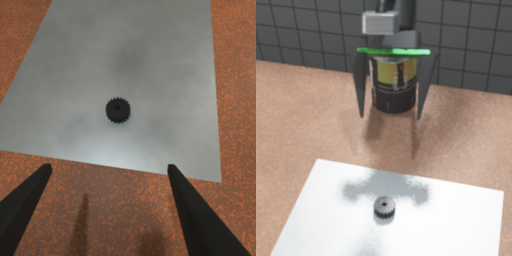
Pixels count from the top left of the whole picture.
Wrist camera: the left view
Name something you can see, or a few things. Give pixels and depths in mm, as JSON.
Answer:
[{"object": "gear", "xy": [118, 114], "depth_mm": 212}]

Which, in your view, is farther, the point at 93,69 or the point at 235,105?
the point at 93,69

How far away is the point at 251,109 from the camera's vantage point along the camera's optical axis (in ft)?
0.76

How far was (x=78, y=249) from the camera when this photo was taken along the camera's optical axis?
0.17 m

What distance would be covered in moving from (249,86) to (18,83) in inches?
12.04

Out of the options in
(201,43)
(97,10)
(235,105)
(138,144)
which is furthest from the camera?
(97,10)

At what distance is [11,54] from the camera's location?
26.8cm

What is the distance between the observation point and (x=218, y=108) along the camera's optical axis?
0.23m

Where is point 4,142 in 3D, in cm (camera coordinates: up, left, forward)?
(-1.7, 14.2, 21.0)

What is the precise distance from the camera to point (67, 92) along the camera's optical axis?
0.783 ft

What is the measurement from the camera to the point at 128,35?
282 millimetres

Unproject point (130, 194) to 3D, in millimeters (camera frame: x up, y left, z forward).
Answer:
(-69, -3, 188)

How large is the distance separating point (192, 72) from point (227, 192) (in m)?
0.16

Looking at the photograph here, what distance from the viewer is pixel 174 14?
0.30m

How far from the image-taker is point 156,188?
0.627 feet

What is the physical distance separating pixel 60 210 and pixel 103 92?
0.474ft

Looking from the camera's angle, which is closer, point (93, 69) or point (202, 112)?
point (202, 112)

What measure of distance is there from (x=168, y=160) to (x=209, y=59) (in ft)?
0.53
